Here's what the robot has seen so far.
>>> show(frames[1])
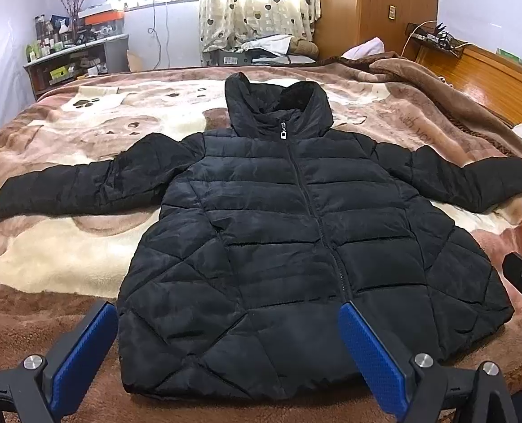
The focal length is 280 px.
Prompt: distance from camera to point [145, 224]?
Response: 15.6 in.

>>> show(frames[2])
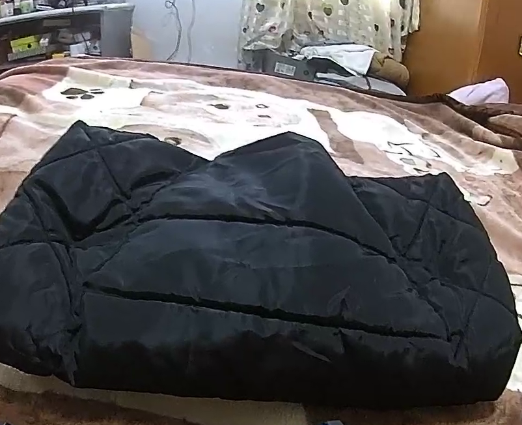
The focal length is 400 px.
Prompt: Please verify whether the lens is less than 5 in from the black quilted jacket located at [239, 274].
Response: No.

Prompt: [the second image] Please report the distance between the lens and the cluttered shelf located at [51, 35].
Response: 66.6 in.

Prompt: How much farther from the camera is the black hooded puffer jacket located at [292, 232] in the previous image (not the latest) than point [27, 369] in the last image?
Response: 4.4 in.

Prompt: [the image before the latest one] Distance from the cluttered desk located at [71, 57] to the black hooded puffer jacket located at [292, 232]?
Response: 83.0 in.

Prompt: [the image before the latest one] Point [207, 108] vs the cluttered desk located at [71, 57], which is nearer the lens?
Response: Point [207, 108].

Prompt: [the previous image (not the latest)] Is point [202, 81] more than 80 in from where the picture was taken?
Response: No.

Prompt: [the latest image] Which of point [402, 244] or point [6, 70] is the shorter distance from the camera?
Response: Point [402, 244].

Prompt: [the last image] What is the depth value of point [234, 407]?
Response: 11.6 in.

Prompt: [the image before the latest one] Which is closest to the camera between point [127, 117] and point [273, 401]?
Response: Point [273, 401].

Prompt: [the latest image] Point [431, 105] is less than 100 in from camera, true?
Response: Yes.

